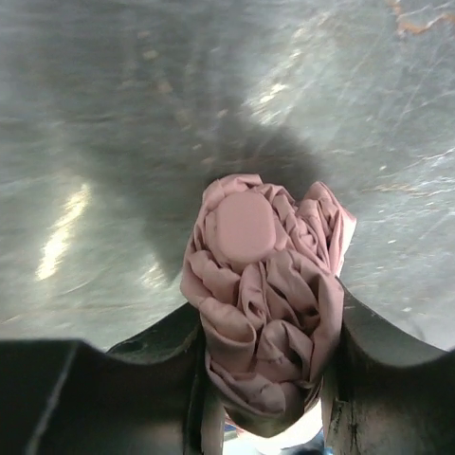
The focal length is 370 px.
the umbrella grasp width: 4 centimetres.
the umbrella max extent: 7 centimetres.
